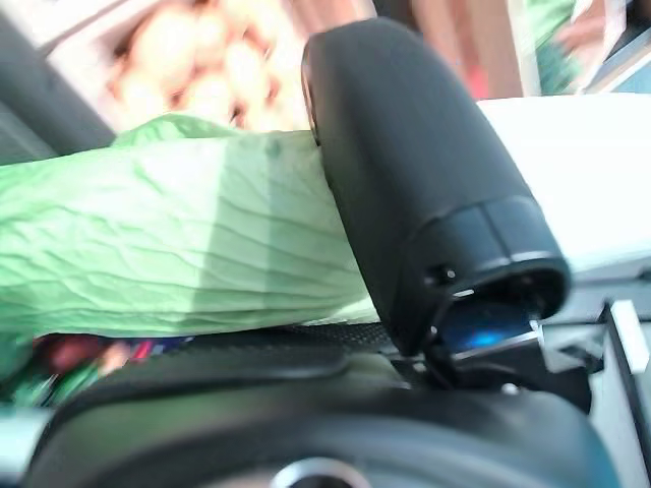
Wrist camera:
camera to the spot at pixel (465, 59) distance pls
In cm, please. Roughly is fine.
roughly 38 cm
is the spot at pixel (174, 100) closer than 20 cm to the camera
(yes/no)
no
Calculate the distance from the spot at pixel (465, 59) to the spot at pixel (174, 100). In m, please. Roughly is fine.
roughly 0.35 m
